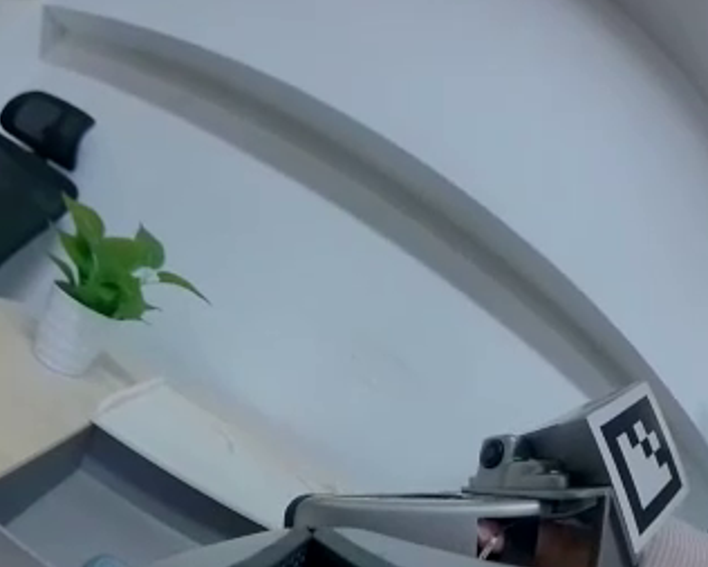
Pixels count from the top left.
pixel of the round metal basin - not in this picture
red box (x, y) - not in the image
